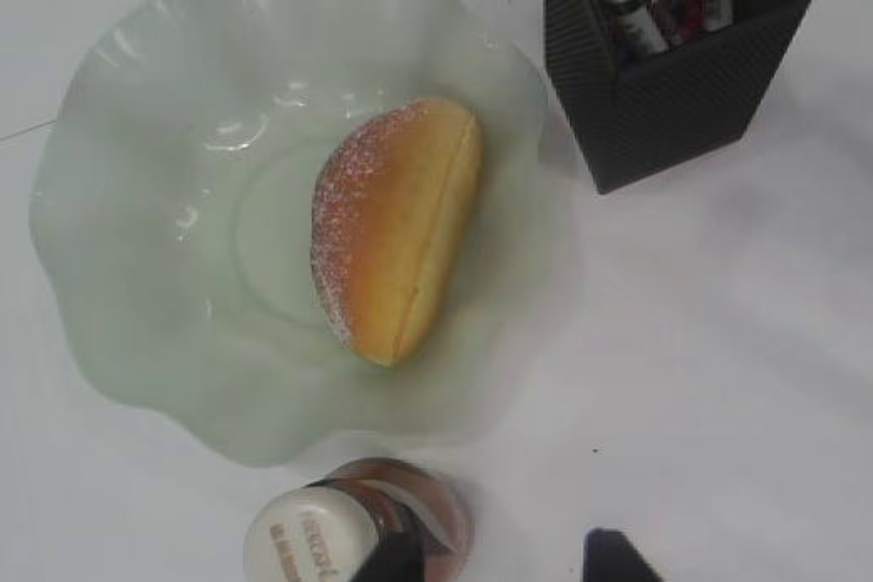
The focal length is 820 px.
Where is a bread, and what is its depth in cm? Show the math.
Location: (396, 188)
Edges: (350, 347), (422, 99)
Apparent size = √((422 - 350)² + (347 - 99)²) = 258 px
Physical size ≈ 10.8 cm
Depth = focal length × physical size / apparent size = 820 × 10.8 / 258 = 34.3 cm
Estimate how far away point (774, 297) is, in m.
0.368
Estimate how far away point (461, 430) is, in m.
0.371
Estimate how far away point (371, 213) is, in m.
0.322
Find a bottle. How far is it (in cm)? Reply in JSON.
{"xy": [319, 532], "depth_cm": 20.2}
